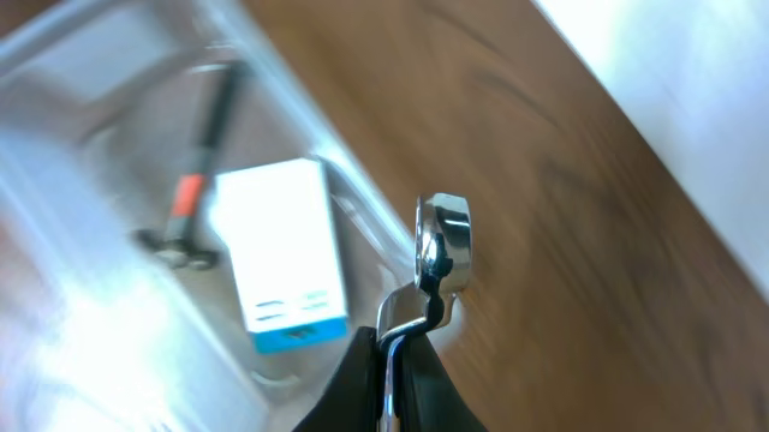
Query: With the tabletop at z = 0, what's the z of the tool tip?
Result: 25.8 cm
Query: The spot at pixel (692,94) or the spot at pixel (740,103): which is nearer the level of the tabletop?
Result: The spot at pixel (692,94)
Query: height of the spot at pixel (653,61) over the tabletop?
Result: 6.4 cm
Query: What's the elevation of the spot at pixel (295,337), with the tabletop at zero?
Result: 2.5 cm
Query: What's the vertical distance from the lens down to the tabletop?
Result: 35.5 cm
